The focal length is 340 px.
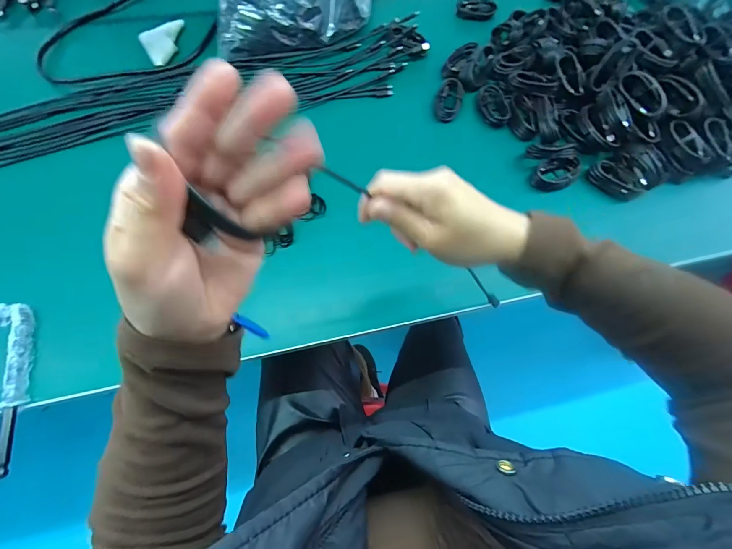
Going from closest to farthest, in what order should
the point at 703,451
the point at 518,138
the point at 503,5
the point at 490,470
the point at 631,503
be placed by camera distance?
the point at 631,503, the point at 490,470, the point at 703,451, the point at 518,138, the point at 503,5

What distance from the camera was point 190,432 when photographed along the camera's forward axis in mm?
225

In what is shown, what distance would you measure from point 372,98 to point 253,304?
0.359 metres

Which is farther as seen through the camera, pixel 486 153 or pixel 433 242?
pixel 486 153

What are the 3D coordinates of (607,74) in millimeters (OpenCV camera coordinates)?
(356, -295, 495)

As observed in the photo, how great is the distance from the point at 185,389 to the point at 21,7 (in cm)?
78.1

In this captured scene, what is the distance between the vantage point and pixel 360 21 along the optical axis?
21.95 inches

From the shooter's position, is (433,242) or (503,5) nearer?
(433,242)

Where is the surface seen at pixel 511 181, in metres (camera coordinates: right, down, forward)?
(0.223, -0.144, 0.516)

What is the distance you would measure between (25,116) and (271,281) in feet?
1.490

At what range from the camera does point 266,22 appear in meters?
0.503

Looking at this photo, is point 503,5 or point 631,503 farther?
point 503,5

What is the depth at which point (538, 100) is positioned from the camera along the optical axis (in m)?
0.497

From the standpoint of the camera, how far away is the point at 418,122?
1.692 feet

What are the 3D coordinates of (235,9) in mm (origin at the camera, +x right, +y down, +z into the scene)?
(-196, -396, 501)

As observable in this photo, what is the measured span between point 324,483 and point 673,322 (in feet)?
0.832

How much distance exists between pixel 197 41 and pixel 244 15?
0.108 metres

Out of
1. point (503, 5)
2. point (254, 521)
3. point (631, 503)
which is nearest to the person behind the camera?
point (254, 521)

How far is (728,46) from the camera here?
46.4 centimetres

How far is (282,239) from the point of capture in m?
0.432

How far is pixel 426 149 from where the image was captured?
1.702 ft

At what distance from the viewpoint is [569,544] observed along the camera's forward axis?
16.0 centimetres

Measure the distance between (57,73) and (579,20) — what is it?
0.876m
